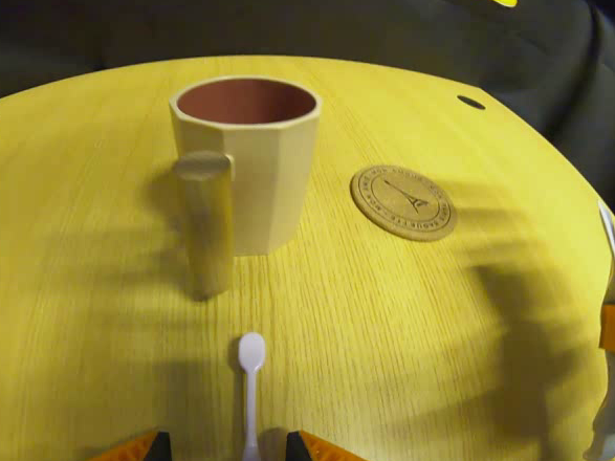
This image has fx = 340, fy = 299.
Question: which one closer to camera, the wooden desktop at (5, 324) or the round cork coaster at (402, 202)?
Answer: wooden desktop

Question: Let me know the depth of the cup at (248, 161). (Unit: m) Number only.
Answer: 0.146

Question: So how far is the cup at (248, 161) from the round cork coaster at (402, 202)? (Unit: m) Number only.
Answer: 0.163

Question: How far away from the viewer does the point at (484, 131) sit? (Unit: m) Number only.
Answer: 0.441

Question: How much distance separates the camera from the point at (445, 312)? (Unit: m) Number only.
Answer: 0.206

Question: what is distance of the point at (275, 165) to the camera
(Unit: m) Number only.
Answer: 0.152

